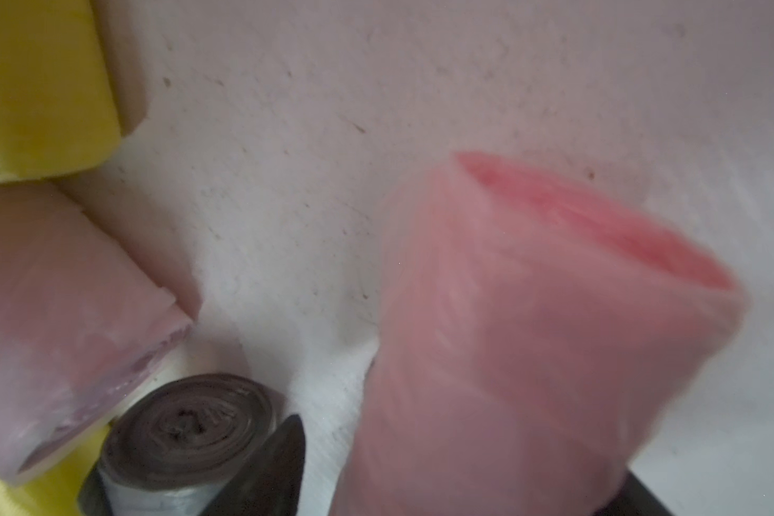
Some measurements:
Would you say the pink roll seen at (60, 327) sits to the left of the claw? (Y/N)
Y
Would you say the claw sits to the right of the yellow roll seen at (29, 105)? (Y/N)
Y
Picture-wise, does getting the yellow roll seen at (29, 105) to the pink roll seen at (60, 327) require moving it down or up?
down
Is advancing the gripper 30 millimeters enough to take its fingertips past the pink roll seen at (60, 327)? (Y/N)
Y
